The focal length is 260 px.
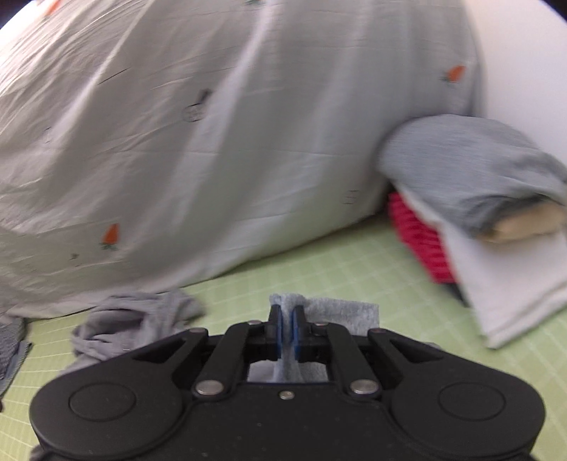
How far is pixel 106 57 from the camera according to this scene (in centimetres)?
24.4

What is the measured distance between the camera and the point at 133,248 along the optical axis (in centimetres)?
43.3

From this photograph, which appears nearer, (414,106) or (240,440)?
(240,440)

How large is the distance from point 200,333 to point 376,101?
41.2 cm

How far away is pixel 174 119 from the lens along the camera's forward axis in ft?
1.080

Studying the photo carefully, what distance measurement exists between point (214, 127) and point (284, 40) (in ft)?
0.542

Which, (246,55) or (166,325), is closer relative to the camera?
(246,55)

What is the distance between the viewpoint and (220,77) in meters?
0.310

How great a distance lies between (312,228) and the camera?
0.470 m

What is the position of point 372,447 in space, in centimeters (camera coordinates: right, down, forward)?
(1.6, 3.8, 3.7)

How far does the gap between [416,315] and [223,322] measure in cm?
27.8

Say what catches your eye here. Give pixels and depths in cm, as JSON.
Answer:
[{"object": "grey pillow", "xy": [468, 166], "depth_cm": 24.3}]

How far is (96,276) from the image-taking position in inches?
17.92

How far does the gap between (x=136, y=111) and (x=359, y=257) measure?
434mm

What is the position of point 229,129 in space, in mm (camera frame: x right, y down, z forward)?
(-86, -168, 348)

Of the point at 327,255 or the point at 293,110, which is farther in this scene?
the point at 327,255

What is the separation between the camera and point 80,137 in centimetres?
29.7

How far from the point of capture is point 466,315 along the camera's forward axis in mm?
275
